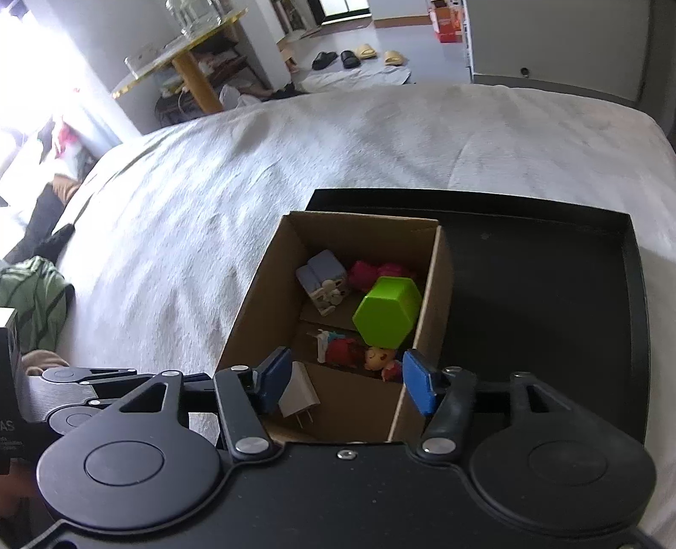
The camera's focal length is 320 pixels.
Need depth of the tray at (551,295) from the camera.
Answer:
That's 10.9 inches.
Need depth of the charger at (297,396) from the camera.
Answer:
That's 10.9 inches.
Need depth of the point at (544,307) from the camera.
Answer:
That's 10.8 inches.
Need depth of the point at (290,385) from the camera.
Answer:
That's 11.2 inches.
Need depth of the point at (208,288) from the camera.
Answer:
That's 16.9 inches.
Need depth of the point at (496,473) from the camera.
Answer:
That's 1.7 inches.
